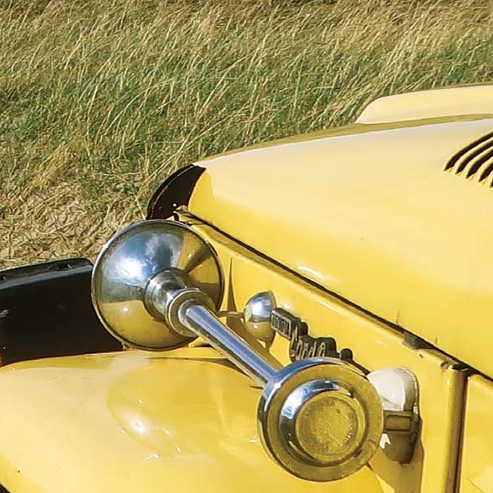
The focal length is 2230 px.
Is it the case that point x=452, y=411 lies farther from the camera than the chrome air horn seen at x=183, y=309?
No.
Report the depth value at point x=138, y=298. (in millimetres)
1869 millimetres.
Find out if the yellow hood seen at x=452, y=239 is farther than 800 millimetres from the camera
Yes.
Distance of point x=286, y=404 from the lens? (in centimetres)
144.7 centimetres.
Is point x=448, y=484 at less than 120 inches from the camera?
Yes.
